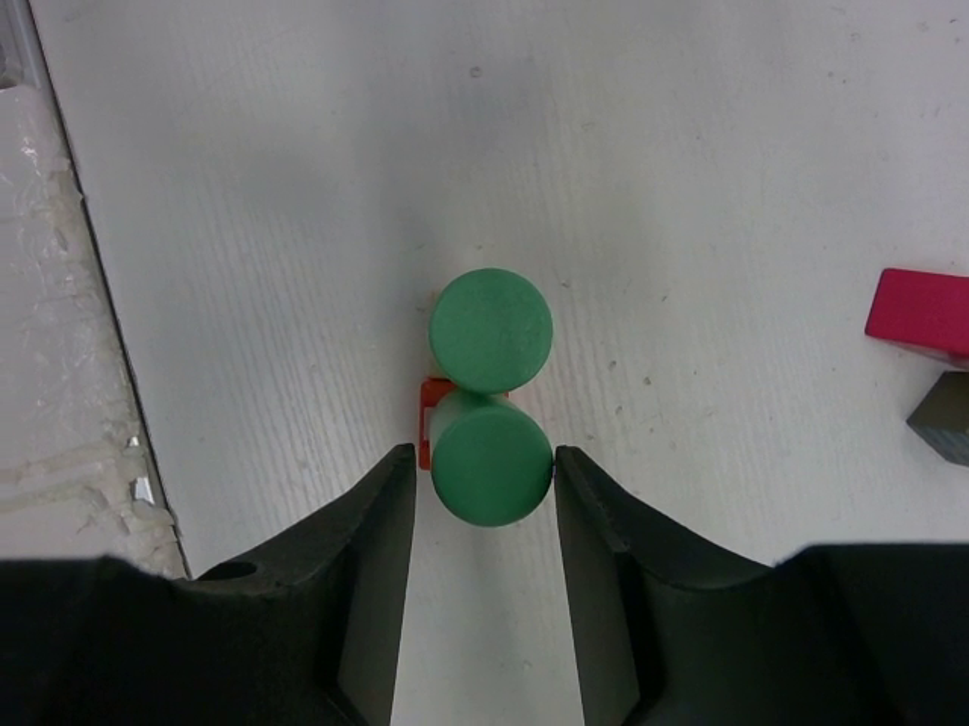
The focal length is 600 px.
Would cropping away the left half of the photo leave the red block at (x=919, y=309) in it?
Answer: yes
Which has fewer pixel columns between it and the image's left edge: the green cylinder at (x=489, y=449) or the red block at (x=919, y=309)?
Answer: the green cylinder
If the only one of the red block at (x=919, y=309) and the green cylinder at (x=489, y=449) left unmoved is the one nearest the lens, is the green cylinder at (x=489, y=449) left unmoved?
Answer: yes
